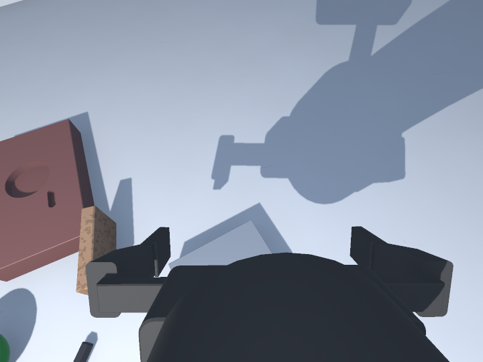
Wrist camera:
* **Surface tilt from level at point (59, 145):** 0°
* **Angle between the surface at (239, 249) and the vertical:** 90°
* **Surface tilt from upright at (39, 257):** 1°
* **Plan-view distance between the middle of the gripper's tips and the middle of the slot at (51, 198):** 18cm
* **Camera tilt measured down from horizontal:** 59°
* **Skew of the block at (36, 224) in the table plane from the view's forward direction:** 21°
